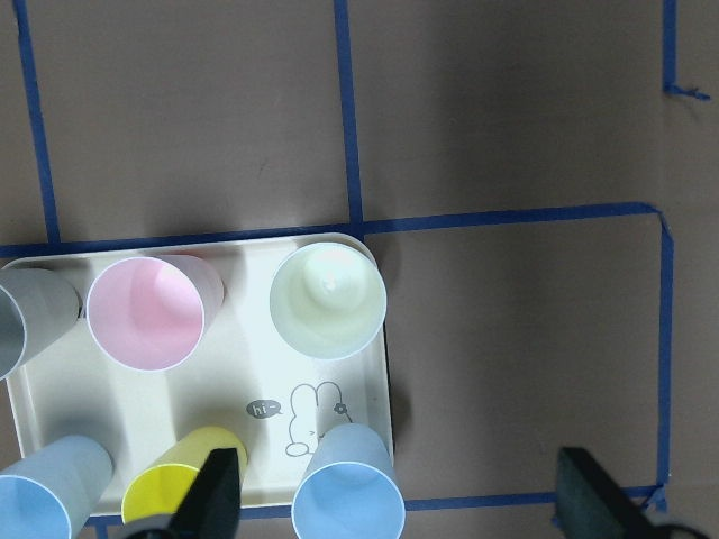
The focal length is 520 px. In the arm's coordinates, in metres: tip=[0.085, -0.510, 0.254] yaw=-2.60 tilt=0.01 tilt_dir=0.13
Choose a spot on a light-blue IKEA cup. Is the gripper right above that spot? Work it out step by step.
Light-blue IKEA cup: pixel (51, 491)
Spot straight below the gripper: (384, 309)
Error right in the picture ≈ -0.231 m
Error up in the picture ≈ -0.106 m
Picture right, in the arm's axes = (cos(yaw), sin(yaw)) = (cos(-2.60), sin(-2.60)) = (-0.857, -0.516)
Picture up, in the arm's axes = (-sin(yaw), cos(yaw)) = (0.516, -0.857)
Move = error right × picture right + error up × picture up = -0.231 × (-0.857, -0.516) + (-0.106) × (0.516, -0.857) = (0.143, 0.210) m
Goal = tip + move = (0.085, -0.510) + (0.143, 0.210) = (0.228, -0.300) m
Length of the move = √(0.143² + 0.210²) = 0.254 m
Lined up (within 0.02 m)? 0.254 ≥ 0.02, so no
